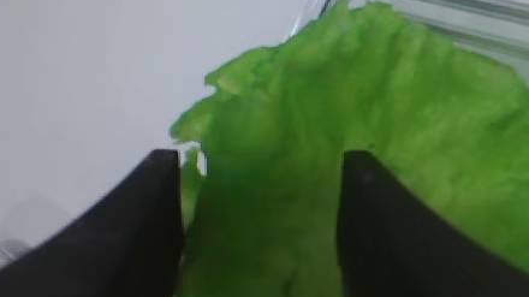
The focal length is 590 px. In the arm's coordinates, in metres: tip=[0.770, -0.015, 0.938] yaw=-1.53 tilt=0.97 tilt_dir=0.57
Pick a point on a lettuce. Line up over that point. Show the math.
Lettuce: at (404, 166)
Where the gripper would land: (268, 238)
Offset right in the image ≈ 0.016 m
Offset up in the image ≈ 0.021 m
Image right, in the arm's axes = (cos(yaw), sin(yaw)) = (cos(-1.53), sin(-1.53)) = (0.041, -0.999)
Image up, in the arm's axes = (-sin(yaw), cos(yaw)) = (0.999, 0.041)
Move = offset right × image right + offset up × image up = 0.016 × (0.041, -0.999) + 0.021 × (0.999, 0.041) = (0.022, -0.015) m
Goal = tip + move = (0.770, -0.015) + (0.022, -0.015) = (0.792, -0.030) m
Length of the move = √(0.022² + (-0.015)²) = 0.027 m
Lined up already (within 0.02 m)? 0.027 ≥ 0.02, so no
